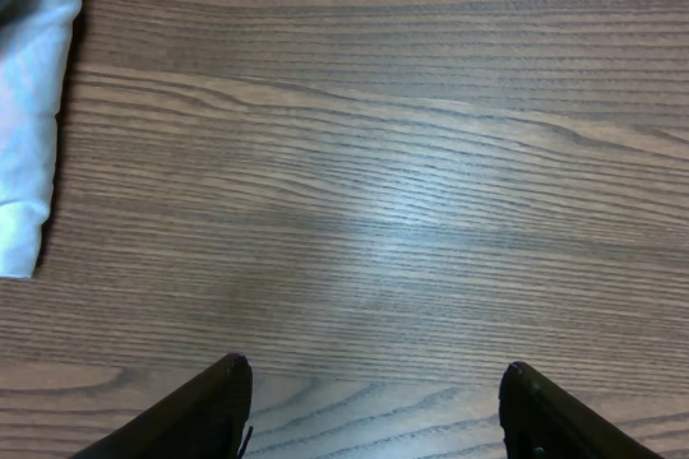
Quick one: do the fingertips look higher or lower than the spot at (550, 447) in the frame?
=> higher
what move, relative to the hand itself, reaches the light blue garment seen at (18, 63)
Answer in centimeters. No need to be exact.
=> 16 cm to the left, 6 cm up and 13 cm forward
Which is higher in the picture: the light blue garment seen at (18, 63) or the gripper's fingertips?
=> the light blue garment seen at (18, 63)
